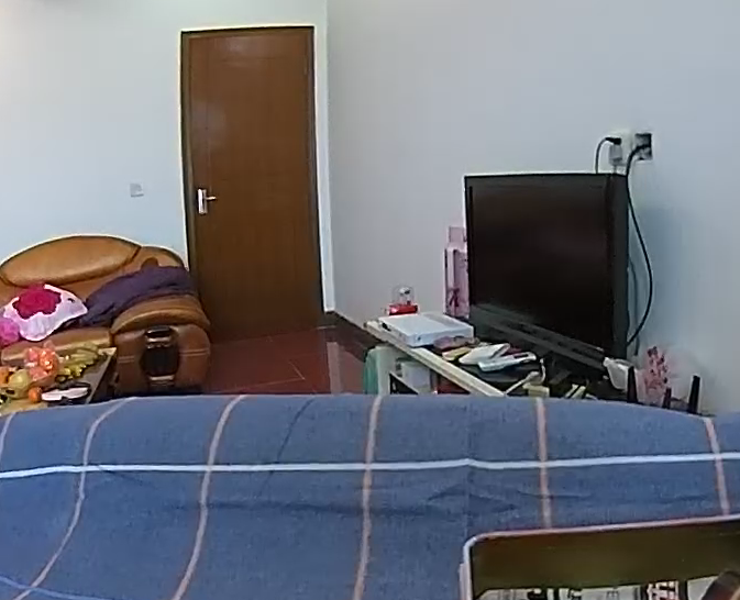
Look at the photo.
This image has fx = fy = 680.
**what is distance of the blue checked tablecloth near <307, 534> to the camera**
about 1.1 feet

**Please report the distance between the lens and the spot at pixel <100, 156>.**
about 13.3 feet

